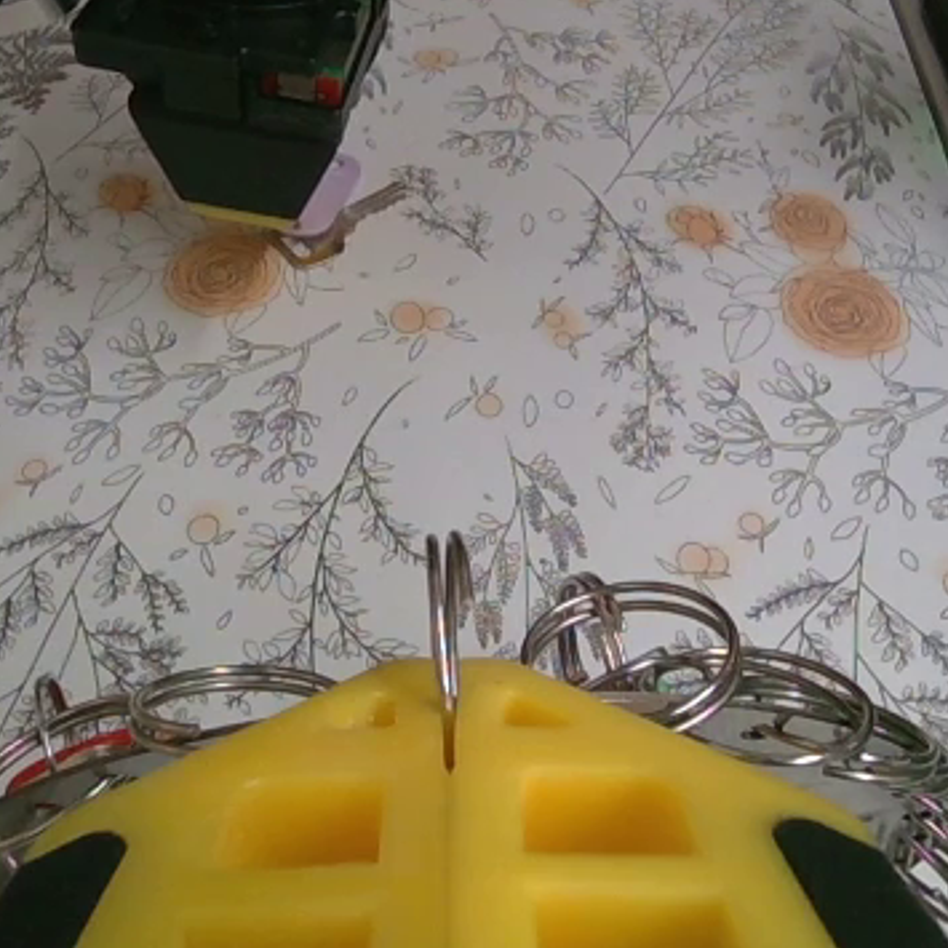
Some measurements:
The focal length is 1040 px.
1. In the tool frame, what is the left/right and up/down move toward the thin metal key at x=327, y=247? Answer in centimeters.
You'd move 4 centimeters to the left and 6 centimeters down.
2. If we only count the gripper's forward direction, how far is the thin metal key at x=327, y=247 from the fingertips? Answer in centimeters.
Roughly 26 centimeters.
